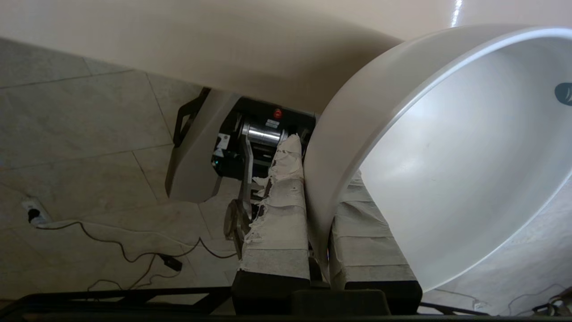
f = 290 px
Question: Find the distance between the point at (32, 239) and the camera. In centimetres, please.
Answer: 144.2 centimetres

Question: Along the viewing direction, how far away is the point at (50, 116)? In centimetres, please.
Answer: 108.9 centimetres

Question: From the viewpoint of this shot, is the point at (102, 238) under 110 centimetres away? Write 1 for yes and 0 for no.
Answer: 0

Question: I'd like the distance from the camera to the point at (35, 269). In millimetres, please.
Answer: 1566 millimetres

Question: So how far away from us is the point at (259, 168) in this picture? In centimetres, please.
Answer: 101.7 centimetres

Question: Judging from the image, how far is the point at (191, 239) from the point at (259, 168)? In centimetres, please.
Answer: 82.7 centimetres

